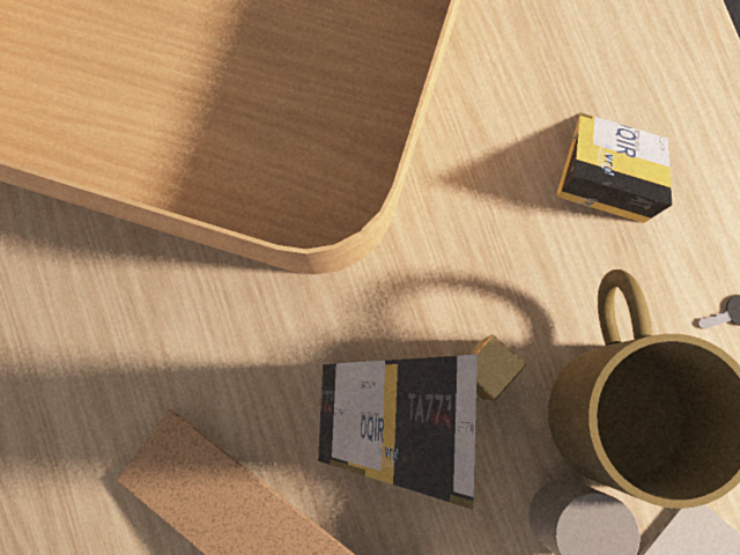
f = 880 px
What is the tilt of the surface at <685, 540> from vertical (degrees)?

90

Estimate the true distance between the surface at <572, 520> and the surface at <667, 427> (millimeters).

118

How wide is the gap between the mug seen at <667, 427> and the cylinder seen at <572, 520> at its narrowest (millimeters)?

4

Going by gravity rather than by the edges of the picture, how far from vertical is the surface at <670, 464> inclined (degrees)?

1

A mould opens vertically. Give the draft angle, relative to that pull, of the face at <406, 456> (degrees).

19

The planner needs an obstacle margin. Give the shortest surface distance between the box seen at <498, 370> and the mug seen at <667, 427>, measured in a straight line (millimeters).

28

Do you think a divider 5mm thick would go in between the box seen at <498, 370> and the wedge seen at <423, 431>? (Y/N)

Y.

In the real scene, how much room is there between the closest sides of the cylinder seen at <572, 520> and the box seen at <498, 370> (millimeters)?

64

